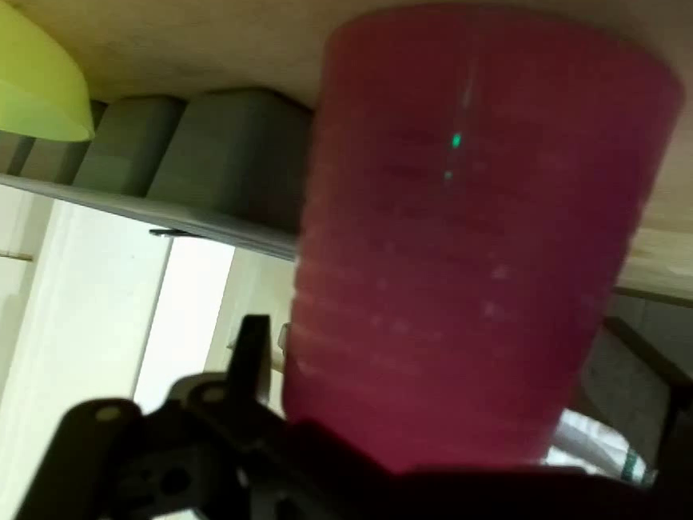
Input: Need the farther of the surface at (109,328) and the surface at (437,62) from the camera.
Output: the surface at (109,328)
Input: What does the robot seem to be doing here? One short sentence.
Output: The gripper seems to be picking up or holding a cup.
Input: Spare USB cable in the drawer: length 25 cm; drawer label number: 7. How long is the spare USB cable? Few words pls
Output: 25 cm
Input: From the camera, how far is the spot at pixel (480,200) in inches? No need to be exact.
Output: 4 inches
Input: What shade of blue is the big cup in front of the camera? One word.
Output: Pink
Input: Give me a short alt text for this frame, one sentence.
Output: Tilted wrist-camera view of a reddish-pink cup close up at a dark gripper.
